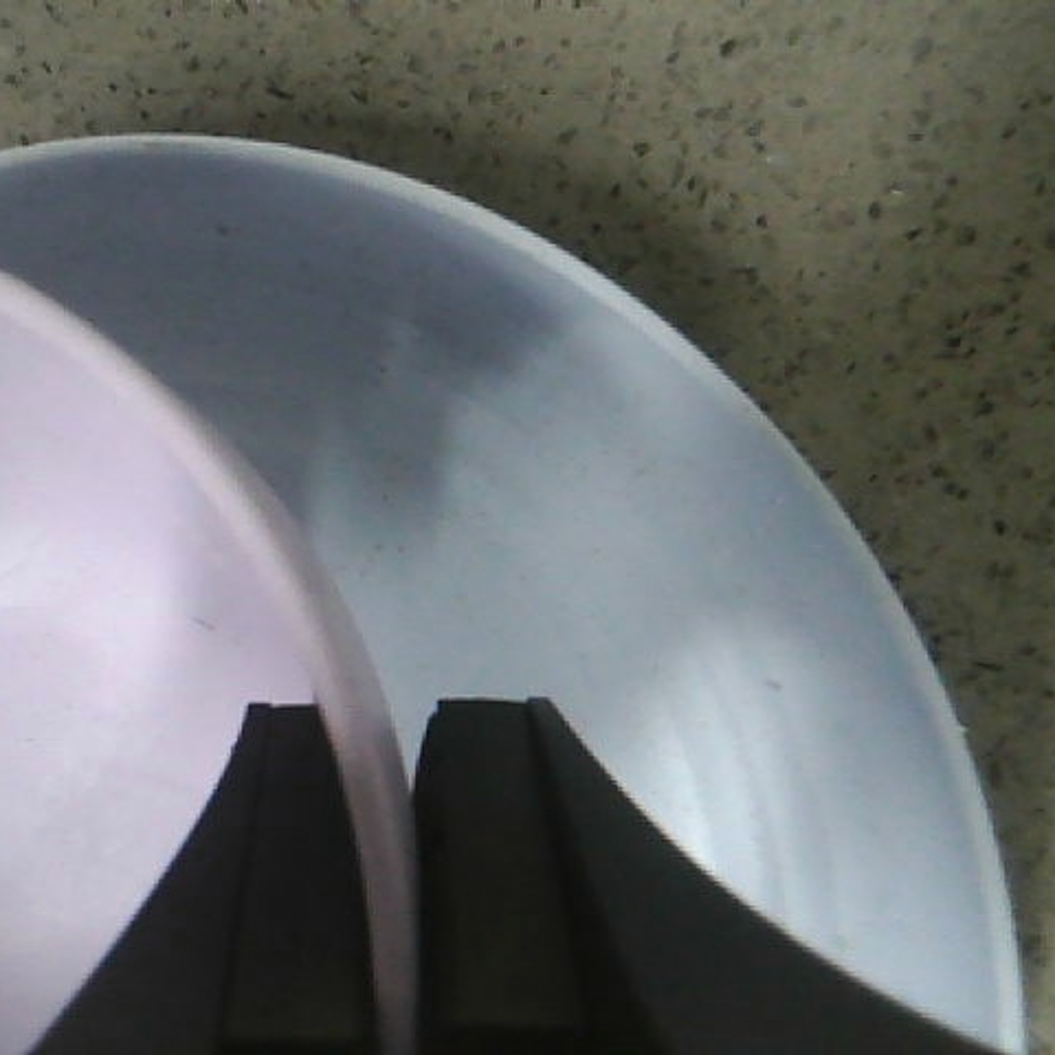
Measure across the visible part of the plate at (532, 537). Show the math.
True span ≈ 15.7 cm
Edge pixels: (121, 139), (1021, 1011)
Apparent span = sqrt((1021 - 121)^2 + (1011 - 139)^2) = 1253 px
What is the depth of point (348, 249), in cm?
14.9
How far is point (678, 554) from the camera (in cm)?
14.8
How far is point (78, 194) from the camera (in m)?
0.153
